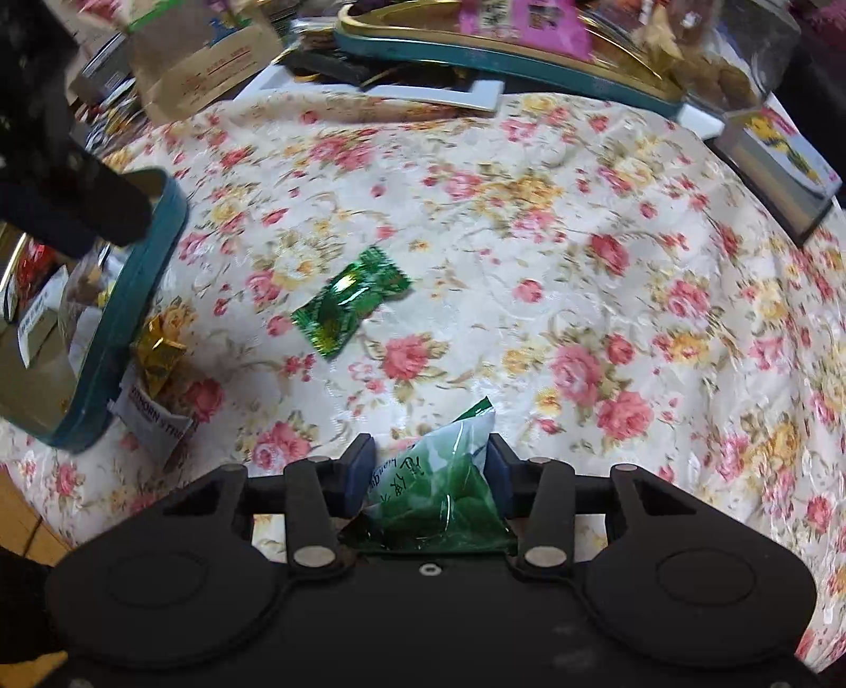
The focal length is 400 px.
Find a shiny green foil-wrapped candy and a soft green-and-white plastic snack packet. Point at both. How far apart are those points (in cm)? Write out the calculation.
Shiny green foil-wrapped candy: pixel (351, 301), depth ≈ 18.6 cm
Soft green-and-white plastic snack packet: pixel (438, 492), depth ≈ 11.5 cm
Offset in the image plane ≈ 7.8 cm
Depth offset = 18.6 - 11.5 = 7.1 cm
Distance = sqrt(offset in the image plane^2 + depth offset^2) = sqrt(7.8^2 + 7.1^2) = 10.5 cm
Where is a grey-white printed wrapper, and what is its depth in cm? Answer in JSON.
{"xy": [154, 423], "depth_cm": 16.5}
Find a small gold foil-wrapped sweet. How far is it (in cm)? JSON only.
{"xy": [158, 351], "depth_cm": 17.7}
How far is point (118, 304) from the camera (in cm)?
17.4
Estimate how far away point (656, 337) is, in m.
0.182
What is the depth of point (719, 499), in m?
0.147
